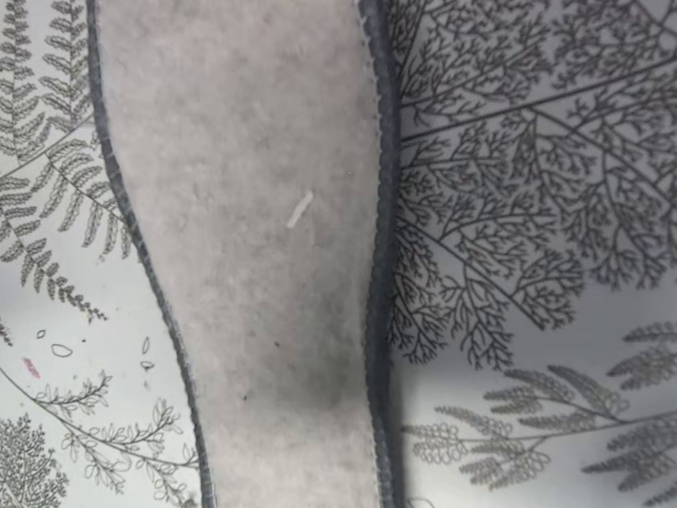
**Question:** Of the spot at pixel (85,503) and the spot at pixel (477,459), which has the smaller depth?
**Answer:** The spot at pixel (477,459).

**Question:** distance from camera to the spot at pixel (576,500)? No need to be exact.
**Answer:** Approximately 11 cm.

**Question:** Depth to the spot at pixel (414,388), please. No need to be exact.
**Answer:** Approximately 12 cm.

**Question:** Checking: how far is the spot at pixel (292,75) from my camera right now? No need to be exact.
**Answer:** Approximately 13 cm.

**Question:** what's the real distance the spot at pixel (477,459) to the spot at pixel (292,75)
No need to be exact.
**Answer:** Approximately 10 cm.

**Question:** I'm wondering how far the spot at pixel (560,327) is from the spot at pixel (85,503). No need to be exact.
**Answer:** Approximately 16 cm.

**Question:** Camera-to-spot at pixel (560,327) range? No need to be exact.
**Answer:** Approximately 11 cm.

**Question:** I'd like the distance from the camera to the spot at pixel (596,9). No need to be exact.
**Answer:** Approximately 11 cm.

